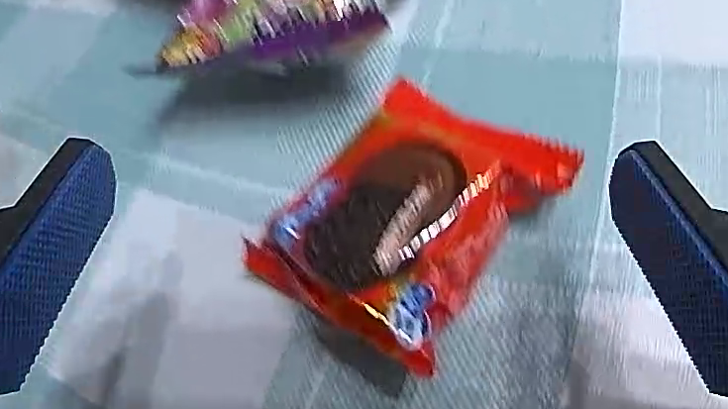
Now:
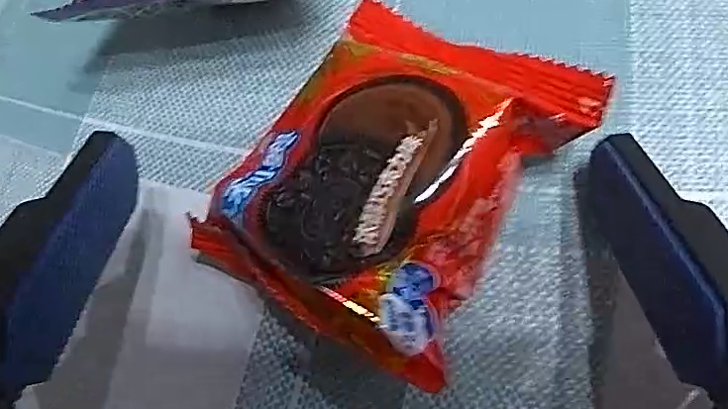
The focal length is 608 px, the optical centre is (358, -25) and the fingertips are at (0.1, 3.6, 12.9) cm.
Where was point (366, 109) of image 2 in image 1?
[390, 165]
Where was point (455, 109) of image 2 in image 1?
[457, 169]
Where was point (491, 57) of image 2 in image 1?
[492, 132]
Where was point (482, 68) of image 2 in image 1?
[484, 140]
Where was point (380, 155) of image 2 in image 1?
[396, 200]
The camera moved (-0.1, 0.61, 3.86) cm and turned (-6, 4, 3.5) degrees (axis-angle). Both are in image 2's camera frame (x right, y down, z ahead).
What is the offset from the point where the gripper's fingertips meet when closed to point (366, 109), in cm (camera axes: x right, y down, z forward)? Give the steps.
Same point in image 1: (390, 165)
Lens distortion: too large to triangulate
Depth ≈ 11.7 cm
Right of the camera = (x - centre x) · depth / focal length = (366 - 358) · 11.7 / 608 = 0.2 cm
Down from the camera = (y - centre y) · depth / focal length = (109 - (-25)) · 11.7 / 608 = 2.6 cm
From the fingertips = (right, down, depth) - fingertips = (0.2, 2.6, 11.7) - (0.1, 3.6, 12.9) = (0.1, -1.0, -1.2) cm
Would closing now pinch that exact spot? maybe
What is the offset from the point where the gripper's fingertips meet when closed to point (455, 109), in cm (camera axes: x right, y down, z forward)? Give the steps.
Same point in image 1: (457, 169)
Lens distortion: too large to triangulate
Depth ≈ 11.2 cm
Right of the camera = (x - centre x) · depth / focal length = (455 - 358) · 11.2 / 608 = 1.8 cm
Down from the camera = (y - centre y) · depth / focal length = (109 - (-25)) · 11.2 / 608 = 2.5 cm
From the fingertips = (right, down, depth) - fingertips = (1.8, 2.5, 11.2) - (0.1, 3.6, 12.9) = (1.7, -1.1, -1.7) cm
Would closing now pinch that exact spot? maybe
